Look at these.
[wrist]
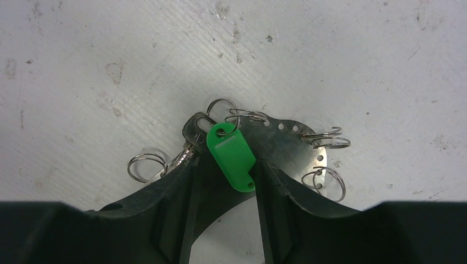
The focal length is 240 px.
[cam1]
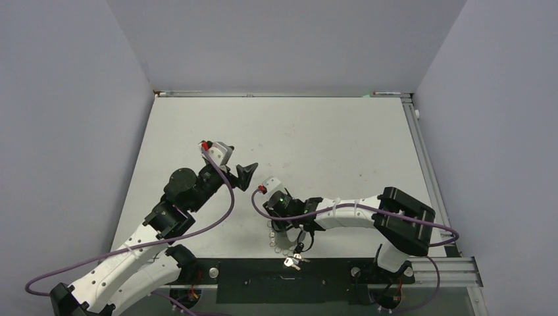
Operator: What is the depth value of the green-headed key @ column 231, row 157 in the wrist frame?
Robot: about 142 mm
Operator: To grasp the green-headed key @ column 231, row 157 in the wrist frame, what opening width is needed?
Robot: about 21 mm
